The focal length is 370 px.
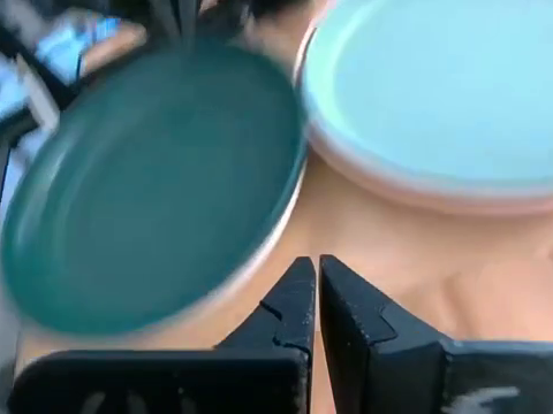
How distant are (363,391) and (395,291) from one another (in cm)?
26.3

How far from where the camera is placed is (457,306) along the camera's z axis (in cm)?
28.9

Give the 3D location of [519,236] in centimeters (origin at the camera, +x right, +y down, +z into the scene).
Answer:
(19.5, 2.4, 29.8)

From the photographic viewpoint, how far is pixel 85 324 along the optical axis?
17.9 centimetres

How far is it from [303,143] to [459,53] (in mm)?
103

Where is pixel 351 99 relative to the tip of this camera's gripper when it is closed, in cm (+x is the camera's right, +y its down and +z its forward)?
(3.2, -8.0, 10.4)

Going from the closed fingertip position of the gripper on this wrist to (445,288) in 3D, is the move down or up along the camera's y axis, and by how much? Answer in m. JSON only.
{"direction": "down", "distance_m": 0.047}

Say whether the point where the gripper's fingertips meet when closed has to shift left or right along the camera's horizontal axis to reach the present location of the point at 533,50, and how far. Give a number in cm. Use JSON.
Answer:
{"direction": "right", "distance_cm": 12.3}

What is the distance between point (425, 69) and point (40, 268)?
245 mm

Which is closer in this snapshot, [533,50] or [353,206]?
[533,50]

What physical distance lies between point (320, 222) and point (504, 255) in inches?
6.18

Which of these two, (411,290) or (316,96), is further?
(411,290)

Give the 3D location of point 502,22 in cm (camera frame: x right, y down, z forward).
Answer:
(12.7, -10.4, 20.6)

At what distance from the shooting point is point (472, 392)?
0.04 meters

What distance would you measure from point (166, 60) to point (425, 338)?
255mm

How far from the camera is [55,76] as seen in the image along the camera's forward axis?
56.4cm

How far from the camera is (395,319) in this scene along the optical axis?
68mm

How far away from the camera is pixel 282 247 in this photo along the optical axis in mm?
366

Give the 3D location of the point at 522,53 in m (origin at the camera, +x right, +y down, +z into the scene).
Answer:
(0.129, -0.081, 0.193)

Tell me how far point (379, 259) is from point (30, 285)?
257 millimetres

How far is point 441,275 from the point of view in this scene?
304 mm

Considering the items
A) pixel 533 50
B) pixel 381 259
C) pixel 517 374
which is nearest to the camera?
pixel 517 374

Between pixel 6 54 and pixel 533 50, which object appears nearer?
pixel 533 50

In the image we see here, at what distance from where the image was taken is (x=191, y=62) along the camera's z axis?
0.26 meters

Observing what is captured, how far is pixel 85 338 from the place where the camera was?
6.72 inches

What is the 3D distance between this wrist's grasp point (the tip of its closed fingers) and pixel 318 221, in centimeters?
25.9

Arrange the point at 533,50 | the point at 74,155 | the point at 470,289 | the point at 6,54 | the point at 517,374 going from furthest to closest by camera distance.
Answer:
the point at 6,54 → the point at 470,289 → the point at 74,155 → the point at 533,50 → the point at 517,374
